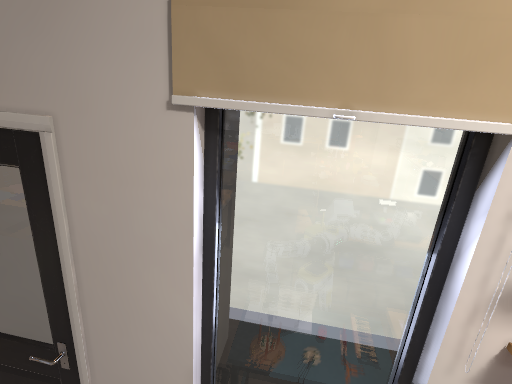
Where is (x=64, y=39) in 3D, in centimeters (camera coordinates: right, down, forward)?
(-56.0, -44.6, 88.6)

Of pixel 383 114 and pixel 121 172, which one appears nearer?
pixel 383 114

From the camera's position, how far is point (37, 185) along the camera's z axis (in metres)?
1.073

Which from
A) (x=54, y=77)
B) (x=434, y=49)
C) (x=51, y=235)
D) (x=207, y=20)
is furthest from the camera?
(x=51, y=235)

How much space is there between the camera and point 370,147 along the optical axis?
2508 mm

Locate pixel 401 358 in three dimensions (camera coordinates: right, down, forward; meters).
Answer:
(0.554, 0.634, 1.153)

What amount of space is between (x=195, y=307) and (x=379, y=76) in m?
0.981

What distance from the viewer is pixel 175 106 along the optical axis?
889 mm

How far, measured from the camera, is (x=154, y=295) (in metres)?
1.133

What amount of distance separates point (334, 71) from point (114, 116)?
0.660 m

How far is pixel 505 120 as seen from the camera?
0.733 m

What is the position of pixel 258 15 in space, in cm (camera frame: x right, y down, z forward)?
(0.6, -44.2, 75.8)

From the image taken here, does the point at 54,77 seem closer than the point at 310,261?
Yes

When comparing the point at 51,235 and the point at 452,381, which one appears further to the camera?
the point at 51,235

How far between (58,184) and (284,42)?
0.869 meters

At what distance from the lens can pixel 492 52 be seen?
2.279ft

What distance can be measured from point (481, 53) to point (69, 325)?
65.93 inches

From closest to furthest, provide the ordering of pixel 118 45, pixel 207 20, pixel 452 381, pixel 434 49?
pixel 434 49, pixel 207 20, pixel 118 45, pixel 452 381

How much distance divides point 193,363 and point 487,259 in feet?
3.591

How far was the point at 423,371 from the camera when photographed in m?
1.073

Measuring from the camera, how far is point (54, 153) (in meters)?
1.001

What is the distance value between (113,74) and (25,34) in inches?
11.59

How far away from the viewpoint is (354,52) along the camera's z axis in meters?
0.745
